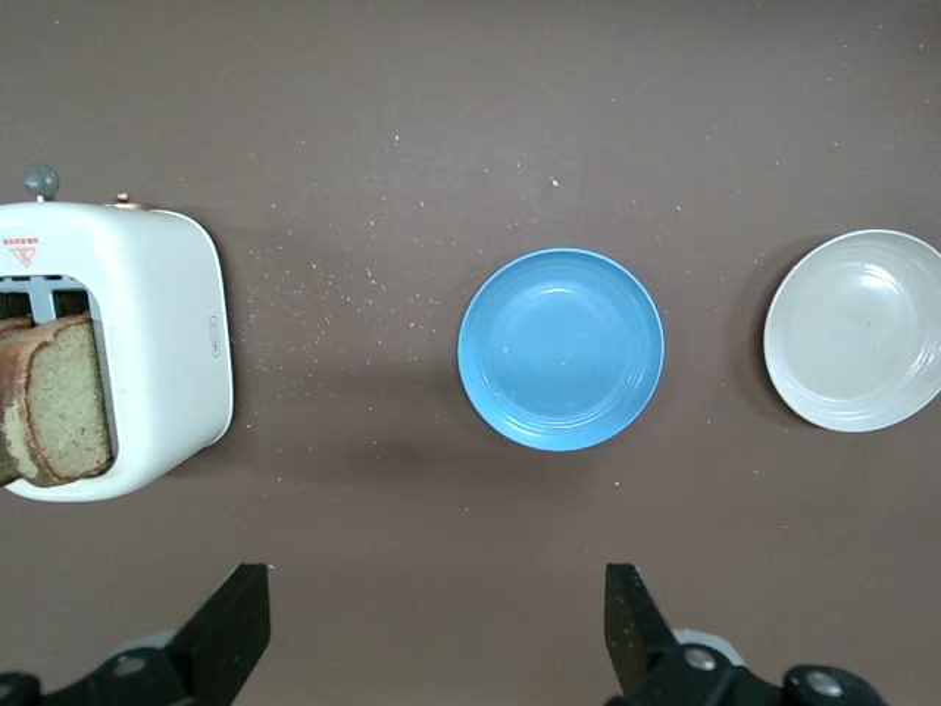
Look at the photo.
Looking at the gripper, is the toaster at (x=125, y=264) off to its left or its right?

left

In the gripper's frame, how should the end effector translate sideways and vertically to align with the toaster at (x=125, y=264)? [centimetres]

Shift 24.0 cm to the left and 10.9 cm up.

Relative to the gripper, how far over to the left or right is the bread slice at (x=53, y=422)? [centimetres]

Roughly 26.3 cm to the left.

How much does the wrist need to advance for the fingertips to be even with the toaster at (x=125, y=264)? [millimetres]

Estimated 249 mm.

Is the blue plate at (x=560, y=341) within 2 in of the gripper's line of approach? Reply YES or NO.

NO

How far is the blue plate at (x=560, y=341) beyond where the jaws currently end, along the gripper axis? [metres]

That'd be 0.404 m.

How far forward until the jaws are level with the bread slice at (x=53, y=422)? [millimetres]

Close to 202 mm.

